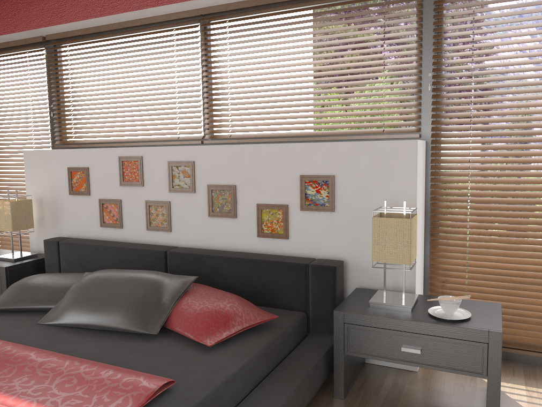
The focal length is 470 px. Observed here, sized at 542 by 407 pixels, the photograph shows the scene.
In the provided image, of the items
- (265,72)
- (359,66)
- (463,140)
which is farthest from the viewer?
(265,72)

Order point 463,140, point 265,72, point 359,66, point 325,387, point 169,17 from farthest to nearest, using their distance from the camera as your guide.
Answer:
point 169,17 → point 265,72 → point 359,66 → point 463,140 → point 325,387

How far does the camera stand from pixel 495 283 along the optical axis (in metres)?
2.55

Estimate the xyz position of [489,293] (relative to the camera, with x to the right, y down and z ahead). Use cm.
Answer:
(117, 48, 256)

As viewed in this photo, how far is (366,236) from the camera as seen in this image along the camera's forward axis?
2.53 metres

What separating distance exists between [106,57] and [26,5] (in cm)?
70

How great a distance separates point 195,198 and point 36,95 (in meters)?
1.91

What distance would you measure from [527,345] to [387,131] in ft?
4.48

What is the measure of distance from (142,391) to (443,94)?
2.07 metres

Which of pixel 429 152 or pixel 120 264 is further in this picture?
pixel 120 264

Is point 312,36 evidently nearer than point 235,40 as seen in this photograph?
Yes

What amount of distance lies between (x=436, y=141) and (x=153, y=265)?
1.82m

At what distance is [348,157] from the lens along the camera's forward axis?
2533mm

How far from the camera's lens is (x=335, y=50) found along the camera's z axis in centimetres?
284

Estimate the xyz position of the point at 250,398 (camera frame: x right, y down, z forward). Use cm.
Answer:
(-8, 77, 188)

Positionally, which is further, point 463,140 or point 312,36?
point 312,36

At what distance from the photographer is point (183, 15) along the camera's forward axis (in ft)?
10.4

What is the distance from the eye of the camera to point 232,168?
112 inches

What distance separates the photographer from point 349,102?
2776 mm

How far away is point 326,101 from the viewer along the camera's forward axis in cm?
286

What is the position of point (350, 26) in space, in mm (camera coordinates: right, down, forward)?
(458, -1023, 2745)

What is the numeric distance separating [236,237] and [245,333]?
77 centimetres

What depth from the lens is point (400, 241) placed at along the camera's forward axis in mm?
2162
